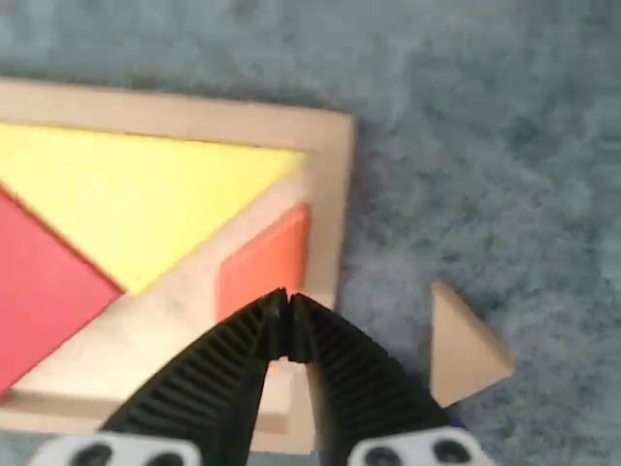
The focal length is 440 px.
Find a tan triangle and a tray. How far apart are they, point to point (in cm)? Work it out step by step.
Tan triangle: pixel (465, 345), depth ≈ 13.4 cm
Tray: pixel (336, 194), depth ≈ 12.0 cm
Gap across the image ≈ 6.0 cm
Depth gap = 13.4 − 12.0 = 1.4 cm
Straight-line distance = √(gap across the image² + depth gap²) = √(6.0² + 1.4²) = 6.2 cm
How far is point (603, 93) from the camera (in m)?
0.113
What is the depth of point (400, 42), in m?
0.111
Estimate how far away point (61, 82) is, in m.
0.118
